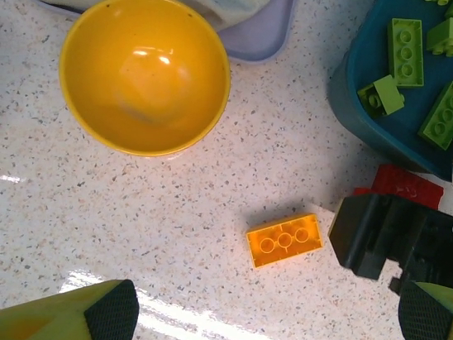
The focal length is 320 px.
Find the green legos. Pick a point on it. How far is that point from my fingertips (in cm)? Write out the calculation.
Where the fingertips would meet: at (268, 298), depth ≈ 9.3 cm
Green legos: at (406, 51), depth ≈ 30.9 cm
Forward = object depth − fingertip depth = 30.9 − 9.3 = 21.6 cm
Right of the fingertips ≈ 13.7 cm
Down from the fingertips ≈ -15.8 cm
Straight-line distance = √(forward² + right² + down²) = √(21.6² + 13.7² + (-15.8)²) = 30.1 cm
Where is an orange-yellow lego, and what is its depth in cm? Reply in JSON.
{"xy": [283, 240], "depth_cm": 27.9}
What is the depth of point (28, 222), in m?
0.255
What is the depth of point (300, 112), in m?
0.301
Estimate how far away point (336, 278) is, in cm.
31.0
